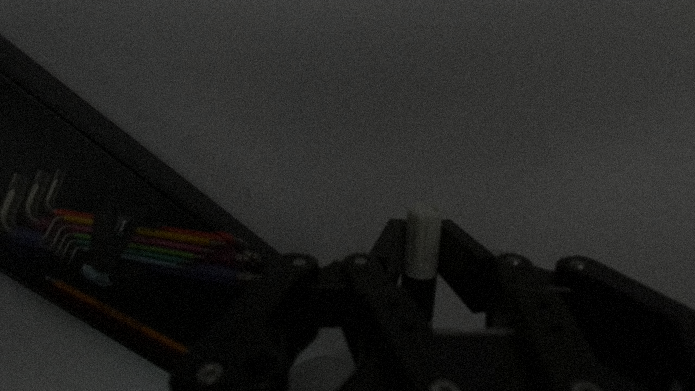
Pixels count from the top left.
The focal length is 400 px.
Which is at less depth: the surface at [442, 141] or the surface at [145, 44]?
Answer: The surface at [145, 44].
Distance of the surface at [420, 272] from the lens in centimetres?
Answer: Approx. 16.3 centimeters.
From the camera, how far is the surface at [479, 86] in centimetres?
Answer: Approx. 25.4 centimeters.
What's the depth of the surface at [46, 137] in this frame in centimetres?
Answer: Approx. 20.1 centimeters.
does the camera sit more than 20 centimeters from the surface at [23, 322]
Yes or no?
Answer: Yes.
